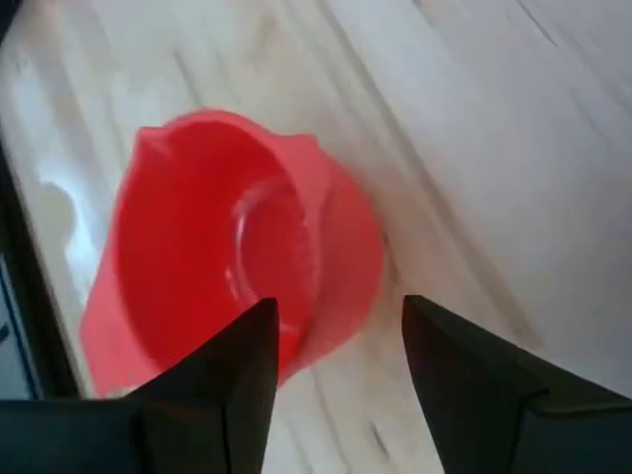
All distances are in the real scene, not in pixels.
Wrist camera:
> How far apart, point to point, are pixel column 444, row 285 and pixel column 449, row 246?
0.5 inches
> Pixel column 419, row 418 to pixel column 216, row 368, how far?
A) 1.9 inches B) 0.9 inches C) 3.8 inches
C
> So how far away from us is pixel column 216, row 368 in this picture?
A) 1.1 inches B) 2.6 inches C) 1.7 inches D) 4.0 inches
B
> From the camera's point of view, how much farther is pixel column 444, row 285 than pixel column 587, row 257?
0.8 inches
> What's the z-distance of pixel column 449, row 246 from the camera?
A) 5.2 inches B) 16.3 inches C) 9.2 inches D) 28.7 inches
A
